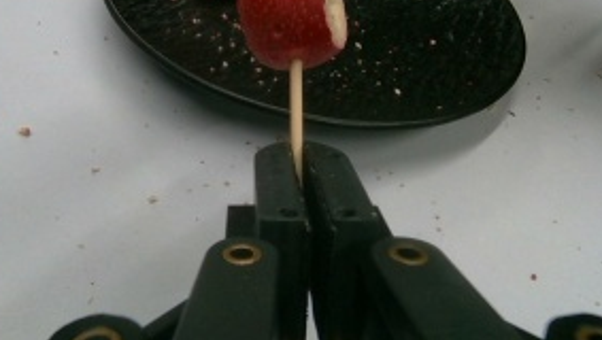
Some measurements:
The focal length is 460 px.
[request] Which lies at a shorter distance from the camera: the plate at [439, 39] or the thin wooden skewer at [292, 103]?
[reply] thin wooden skewer
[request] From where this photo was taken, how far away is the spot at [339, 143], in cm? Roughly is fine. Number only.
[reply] 19
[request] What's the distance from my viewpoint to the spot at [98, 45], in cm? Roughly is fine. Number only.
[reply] 20
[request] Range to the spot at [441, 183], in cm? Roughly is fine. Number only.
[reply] 19
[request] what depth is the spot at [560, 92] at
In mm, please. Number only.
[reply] 250
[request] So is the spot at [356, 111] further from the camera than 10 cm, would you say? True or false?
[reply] true
